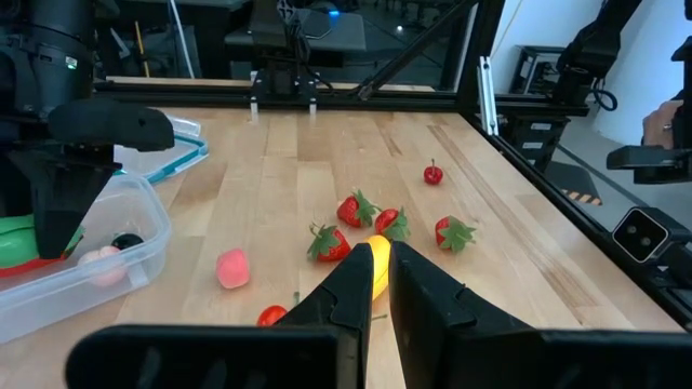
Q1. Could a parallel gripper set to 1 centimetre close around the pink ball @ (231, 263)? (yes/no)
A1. No.

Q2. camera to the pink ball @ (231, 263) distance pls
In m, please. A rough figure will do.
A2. Approx. 0.29 metres.

